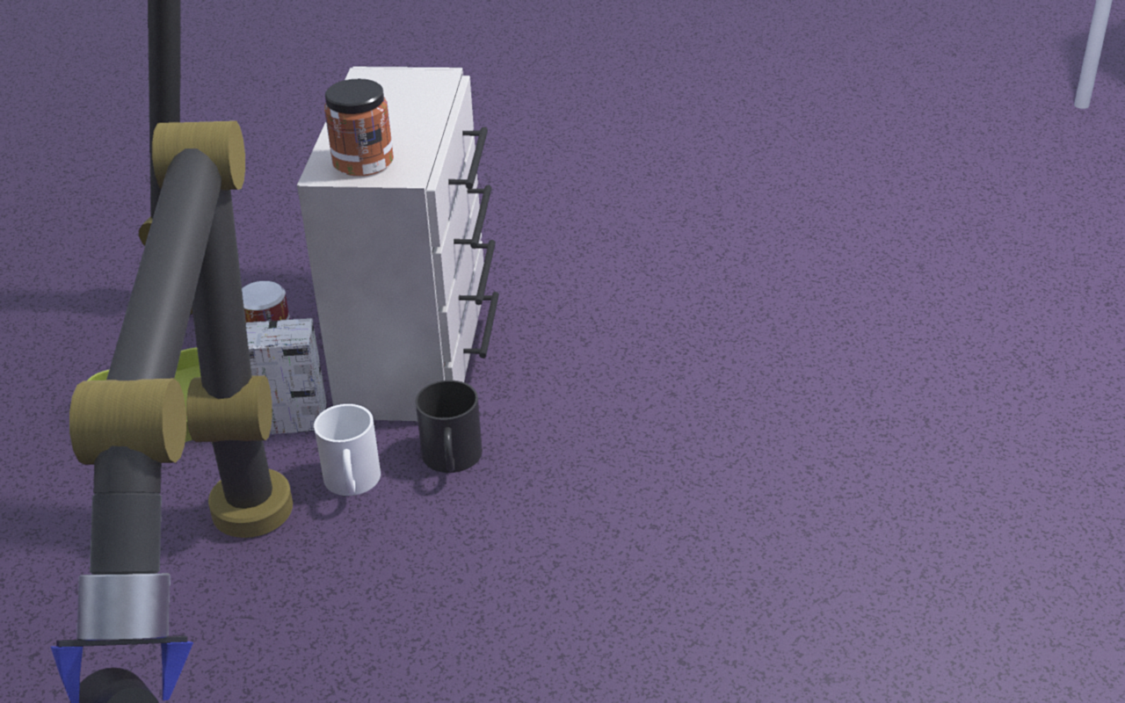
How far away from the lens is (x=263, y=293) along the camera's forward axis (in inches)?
83.59

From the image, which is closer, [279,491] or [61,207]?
[279,491]

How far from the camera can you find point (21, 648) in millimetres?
1720

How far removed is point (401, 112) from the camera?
1.97 meters

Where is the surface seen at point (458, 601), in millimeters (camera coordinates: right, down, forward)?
(-130, 313, 1760)

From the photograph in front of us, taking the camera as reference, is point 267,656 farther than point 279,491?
No

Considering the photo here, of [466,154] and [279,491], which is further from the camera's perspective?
[466,154]

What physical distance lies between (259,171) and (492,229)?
500mm

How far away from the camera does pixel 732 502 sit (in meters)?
1.89

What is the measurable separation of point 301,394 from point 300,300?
0.35 m

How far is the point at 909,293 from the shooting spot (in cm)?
226.3

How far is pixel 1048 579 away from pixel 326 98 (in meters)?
1.09

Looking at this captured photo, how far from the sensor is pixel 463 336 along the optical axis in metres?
2.09

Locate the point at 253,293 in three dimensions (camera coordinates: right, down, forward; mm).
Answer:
(-467, -88, 2124)

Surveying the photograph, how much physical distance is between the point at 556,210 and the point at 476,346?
0.42m

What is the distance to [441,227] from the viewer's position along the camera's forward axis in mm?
1872

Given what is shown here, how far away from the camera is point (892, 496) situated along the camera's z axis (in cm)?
188.8

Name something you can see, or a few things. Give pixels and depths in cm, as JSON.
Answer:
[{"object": "box", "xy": [288, 372], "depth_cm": 196.4}]
